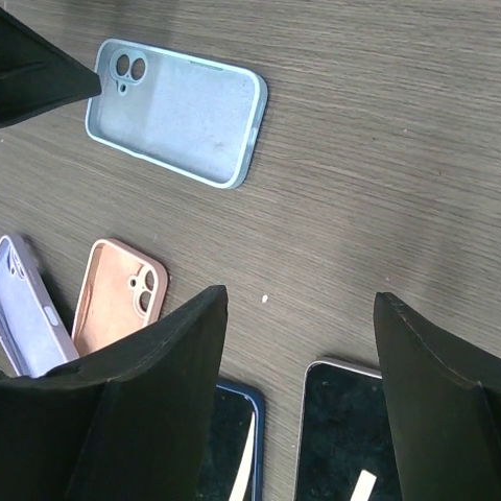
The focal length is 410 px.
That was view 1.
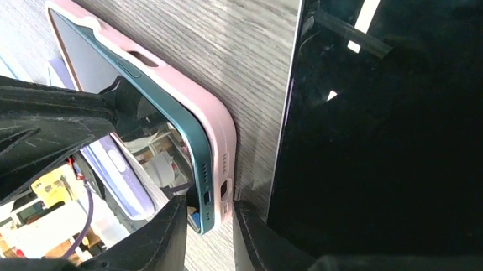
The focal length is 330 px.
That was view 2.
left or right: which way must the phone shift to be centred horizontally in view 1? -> Left.
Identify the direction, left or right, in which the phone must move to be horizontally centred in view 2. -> Right.
